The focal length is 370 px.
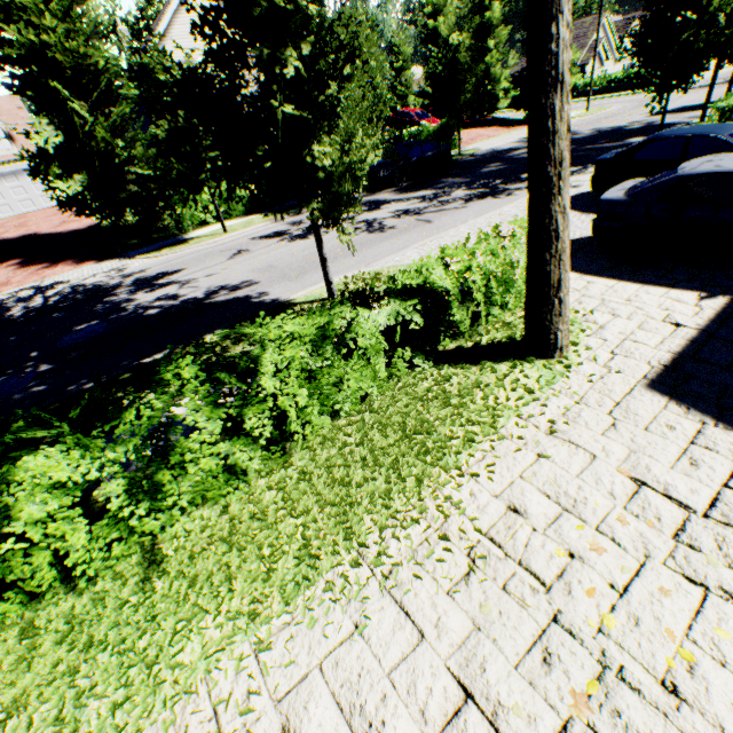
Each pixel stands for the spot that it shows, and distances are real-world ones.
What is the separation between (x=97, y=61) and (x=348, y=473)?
65.4ft

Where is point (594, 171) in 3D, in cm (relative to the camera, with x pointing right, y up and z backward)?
(650, 555, -1042)

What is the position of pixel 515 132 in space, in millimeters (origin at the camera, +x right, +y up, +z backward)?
(11406, 17874, -27969)

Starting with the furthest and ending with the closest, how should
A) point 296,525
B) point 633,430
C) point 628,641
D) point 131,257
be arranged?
point 131,257
point 633,430
point 296,525
point 628,641

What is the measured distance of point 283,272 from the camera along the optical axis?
10727mm

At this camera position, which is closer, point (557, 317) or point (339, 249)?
point (557, 317)

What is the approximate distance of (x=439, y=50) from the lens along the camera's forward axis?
35406 mm

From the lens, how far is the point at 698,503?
3336mm

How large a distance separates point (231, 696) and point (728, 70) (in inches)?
2503

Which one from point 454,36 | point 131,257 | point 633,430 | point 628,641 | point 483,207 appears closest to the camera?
point 628,641

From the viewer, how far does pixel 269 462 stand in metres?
4.69

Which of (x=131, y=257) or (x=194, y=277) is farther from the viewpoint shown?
(x=131, y=257)

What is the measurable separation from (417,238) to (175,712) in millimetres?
10833

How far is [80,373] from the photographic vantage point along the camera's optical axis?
7695mm

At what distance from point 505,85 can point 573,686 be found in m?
41.8

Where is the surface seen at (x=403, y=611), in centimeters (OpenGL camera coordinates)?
(31, -203, -305)

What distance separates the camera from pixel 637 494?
350cm

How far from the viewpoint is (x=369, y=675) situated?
2.74 m

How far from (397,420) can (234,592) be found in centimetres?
255

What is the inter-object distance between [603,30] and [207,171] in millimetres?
62543

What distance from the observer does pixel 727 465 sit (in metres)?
3.58

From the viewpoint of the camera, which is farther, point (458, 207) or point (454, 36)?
point (454, 36)

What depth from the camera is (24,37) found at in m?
13.4
